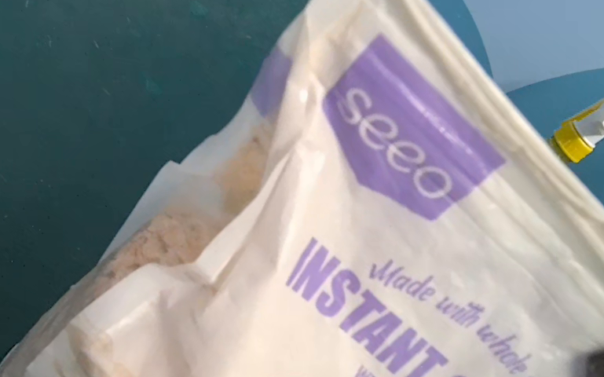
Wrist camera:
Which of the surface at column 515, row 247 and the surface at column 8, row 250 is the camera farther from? Seen from the camera, of the surface at column 515, row 247 and the surface at column 8, row 250 the further one is the surface at column 8, row 250.
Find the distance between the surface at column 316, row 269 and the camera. From the lens, the surface at column 316, row 269 is about 97 millimetres away.
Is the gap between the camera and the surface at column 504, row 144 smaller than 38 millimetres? No
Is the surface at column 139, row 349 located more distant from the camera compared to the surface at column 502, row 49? No
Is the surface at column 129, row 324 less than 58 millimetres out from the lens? No
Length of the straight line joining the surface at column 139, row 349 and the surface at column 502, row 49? The distance of the surface at column 139, row 349 from the surface at column 502, row 49 is about 563 millimetres.
